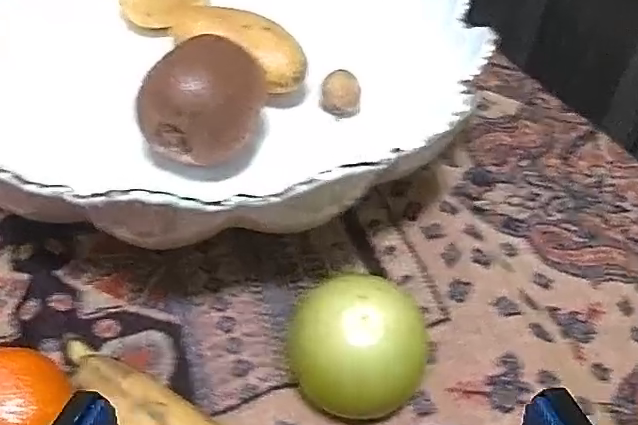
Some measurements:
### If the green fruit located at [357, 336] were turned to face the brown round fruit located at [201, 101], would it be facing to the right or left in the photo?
left

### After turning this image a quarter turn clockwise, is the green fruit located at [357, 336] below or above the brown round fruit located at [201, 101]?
below

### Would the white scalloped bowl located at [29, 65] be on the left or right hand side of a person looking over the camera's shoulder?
left

